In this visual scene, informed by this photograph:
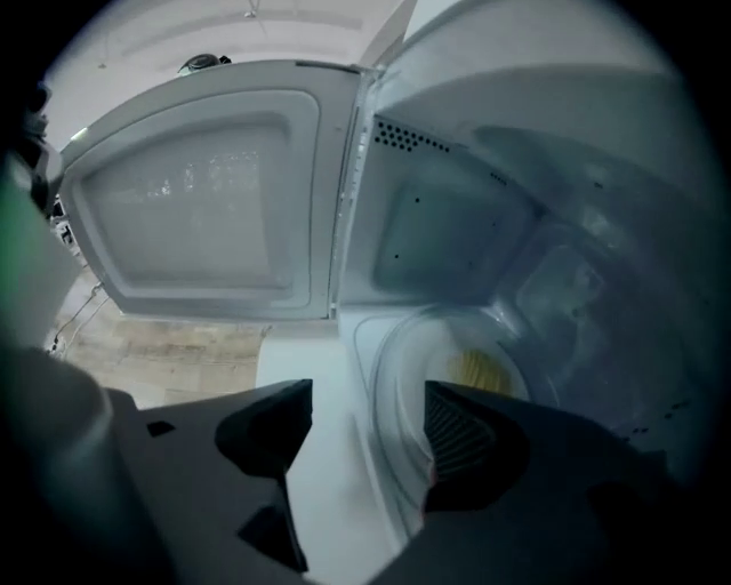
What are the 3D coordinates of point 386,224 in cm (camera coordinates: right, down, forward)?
(1.6, -5.9, 13.8)

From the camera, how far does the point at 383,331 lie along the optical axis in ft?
0.596

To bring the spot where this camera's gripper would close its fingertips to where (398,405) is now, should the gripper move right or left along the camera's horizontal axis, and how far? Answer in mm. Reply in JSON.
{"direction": "right", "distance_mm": 32}

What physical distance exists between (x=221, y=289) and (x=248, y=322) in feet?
0.174

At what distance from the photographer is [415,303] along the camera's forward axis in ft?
0.701

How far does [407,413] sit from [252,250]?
0.635 feet

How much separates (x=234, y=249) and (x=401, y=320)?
186 mm

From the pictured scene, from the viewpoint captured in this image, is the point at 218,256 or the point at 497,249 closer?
the point at 218,256

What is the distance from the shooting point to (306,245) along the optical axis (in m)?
0.140

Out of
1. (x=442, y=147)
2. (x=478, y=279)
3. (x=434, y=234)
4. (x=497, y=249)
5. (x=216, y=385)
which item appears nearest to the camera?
(x=442, y=147)

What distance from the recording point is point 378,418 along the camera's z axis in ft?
0.397

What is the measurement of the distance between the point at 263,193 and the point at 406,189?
0.111 meters

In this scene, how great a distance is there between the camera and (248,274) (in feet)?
0.506

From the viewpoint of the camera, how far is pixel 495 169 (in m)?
0.115

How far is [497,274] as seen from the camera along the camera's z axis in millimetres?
238

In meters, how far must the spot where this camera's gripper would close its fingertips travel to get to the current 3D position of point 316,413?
0.085

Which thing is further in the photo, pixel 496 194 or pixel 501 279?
pixel 501 279

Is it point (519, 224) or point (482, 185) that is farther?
point (519, 224)

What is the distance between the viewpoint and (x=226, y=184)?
0.093 metres

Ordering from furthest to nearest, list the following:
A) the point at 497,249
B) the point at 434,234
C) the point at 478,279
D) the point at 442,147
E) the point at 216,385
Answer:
the point at 216,385 > the point at 478,279 > the point at 497,249 > the point at 434,234 > the point at 442,147

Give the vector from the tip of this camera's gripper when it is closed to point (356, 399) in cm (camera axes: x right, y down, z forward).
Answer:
(-0.3, 4.1, 3.5)

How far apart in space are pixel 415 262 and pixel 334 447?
209mm

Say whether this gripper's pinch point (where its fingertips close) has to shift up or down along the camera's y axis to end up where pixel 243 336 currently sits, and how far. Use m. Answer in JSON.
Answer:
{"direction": "down", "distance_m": 0.110}

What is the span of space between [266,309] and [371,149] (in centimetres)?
18.4

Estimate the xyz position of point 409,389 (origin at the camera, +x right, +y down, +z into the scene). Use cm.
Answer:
(3.6, 8.1, 13.5)

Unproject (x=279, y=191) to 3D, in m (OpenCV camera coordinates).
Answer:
(-0.064, -0.075, 0.107)

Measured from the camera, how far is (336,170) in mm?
102
